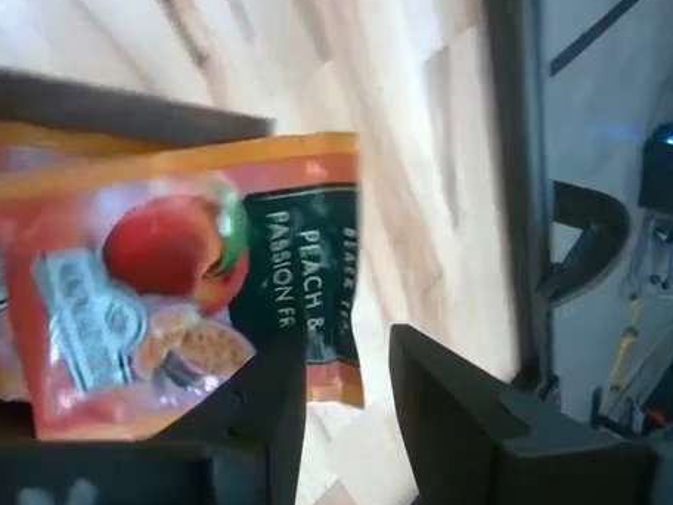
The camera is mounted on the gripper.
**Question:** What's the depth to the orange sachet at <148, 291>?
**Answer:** Approx. 95 mm.

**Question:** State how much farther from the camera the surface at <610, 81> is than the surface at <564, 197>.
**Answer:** Approx. 1848 mm.

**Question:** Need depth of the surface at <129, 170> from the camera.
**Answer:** Approx. 87 mm.

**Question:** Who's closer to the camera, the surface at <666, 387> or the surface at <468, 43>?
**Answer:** The surface at <468, 43>.

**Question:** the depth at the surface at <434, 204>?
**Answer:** Approx. 260 mm.

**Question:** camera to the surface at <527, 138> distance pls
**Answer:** Approx. 275 mm.

